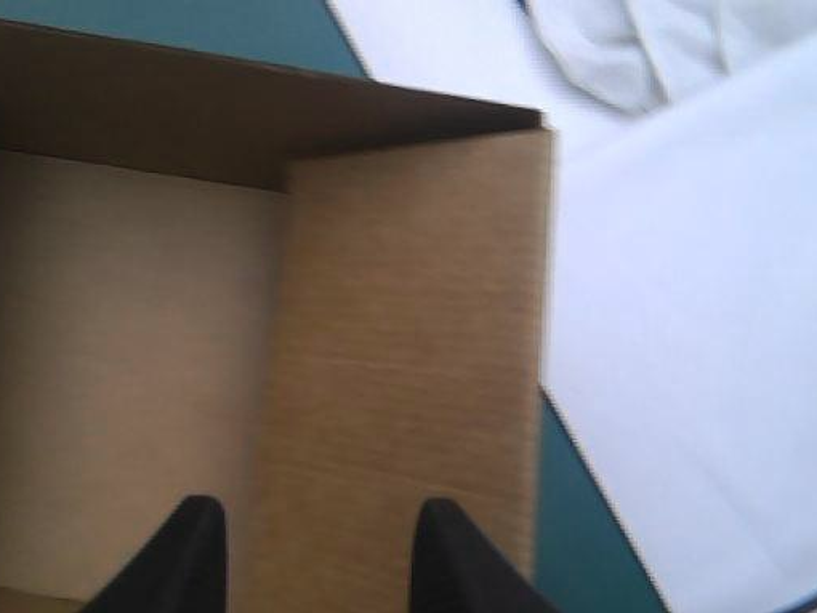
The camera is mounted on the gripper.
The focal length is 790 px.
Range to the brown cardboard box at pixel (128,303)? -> 293 mm
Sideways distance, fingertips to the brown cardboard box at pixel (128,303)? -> Left: 69 mm
